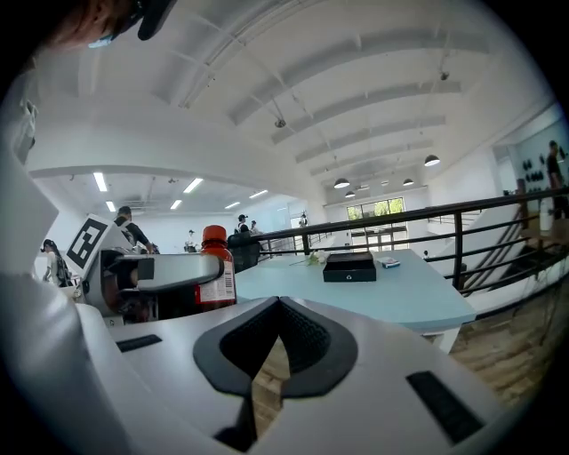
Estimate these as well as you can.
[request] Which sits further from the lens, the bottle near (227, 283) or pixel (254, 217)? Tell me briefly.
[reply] It's pixel (254, 217).
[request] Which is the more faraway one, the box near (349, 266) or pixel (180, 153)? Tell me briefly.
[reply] The more distant is pixel (180, 153).
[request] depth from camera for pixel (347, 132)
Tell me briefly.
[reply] About 346.9 centimeters from the camera.
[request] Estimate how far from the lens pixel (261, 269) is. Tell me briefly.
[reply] Estimated at 101.4 centimeters.
